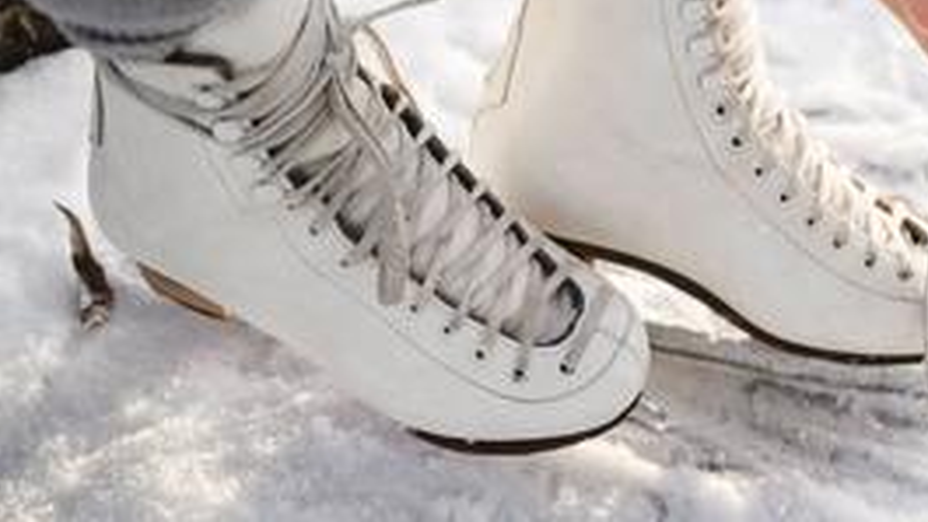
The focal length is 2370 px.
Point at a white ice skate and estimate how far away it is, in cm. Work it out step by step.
Location: (351, 229)
Endpoints: (99, 68), (618, 418)
Apparent span = √((618 − 99)² + (418 − 68)²) = 626 px
Actual span ≈ 27.7 cm
Distance = focal length × actual span ÷ apparent span = 2370 × 27.7 ÷ 626 = 104.9 cm
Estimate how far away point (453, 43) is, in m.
1.36
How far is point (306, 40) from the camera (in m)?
1.01
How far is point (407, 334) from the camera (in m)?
1.05
